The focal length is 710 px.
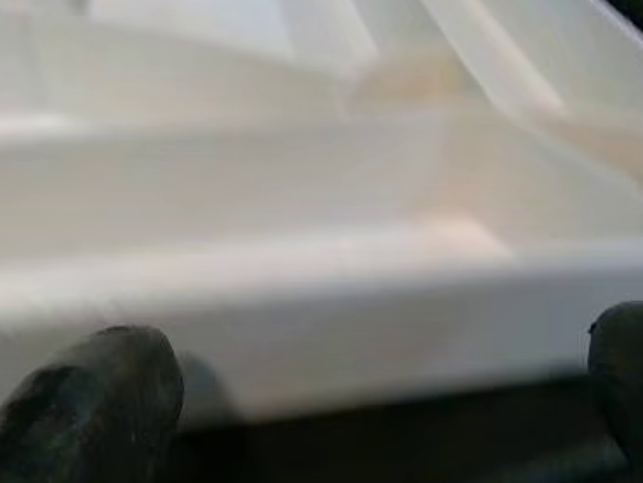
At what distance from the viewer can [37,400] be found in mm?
70

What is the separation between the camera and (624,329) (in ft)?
0.291

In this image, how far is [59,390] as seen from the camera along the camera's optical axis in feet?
0.236

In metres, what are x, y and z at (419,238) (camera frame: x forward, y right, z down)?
(0.144, 0.020, -0.001)

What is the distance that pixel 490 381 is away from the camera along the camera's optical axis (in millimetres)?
130

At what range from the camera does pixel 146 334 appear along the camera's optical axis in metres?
0.094

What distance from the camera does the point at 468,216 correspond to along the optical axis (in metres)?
0.147

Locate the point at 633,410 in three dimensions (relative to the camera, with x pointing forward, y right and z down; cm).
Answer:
(8.6, 3.8, 2.1)

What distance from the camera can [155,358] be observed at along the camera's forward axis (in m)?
0.090

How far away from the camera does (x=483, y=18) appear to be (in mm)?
203

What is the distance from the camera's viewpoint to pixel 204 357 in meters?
0.117
